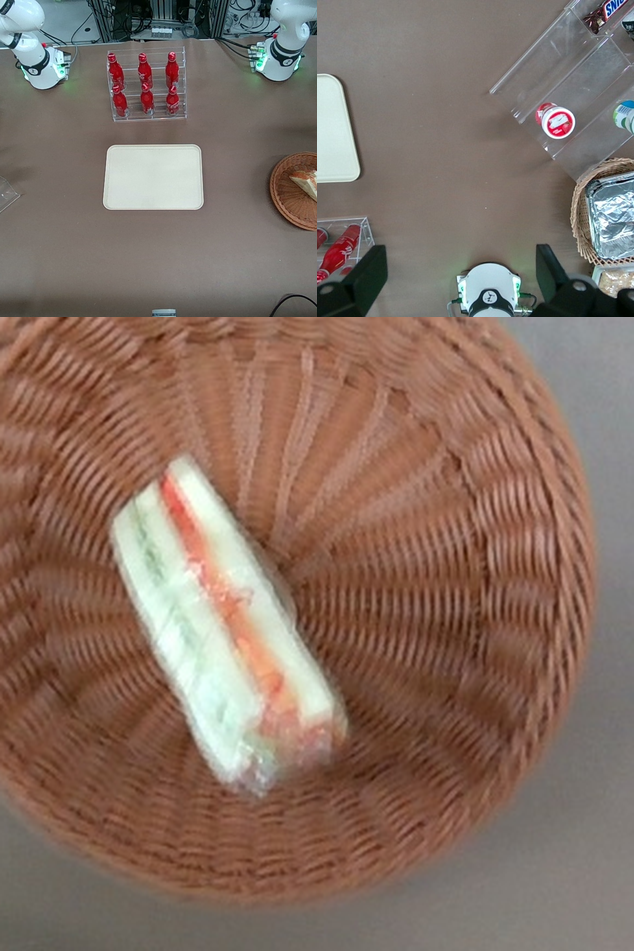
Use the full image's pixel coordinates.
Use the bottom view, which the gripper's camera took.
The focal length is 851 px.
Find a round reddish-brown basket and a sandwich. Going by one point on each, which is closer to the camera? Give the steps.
Round reddish-brown basket: at (464, 466), depth ≈ 37.7 cm
Sandwich: at (228, 630), depth ≈ 32.1 cm
Depths: 32.1 < 37.7
Answer: sandwich
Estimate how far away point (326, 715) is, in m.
0.306
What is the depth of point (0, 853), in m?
0.485
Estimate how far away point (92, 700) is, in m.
0.434
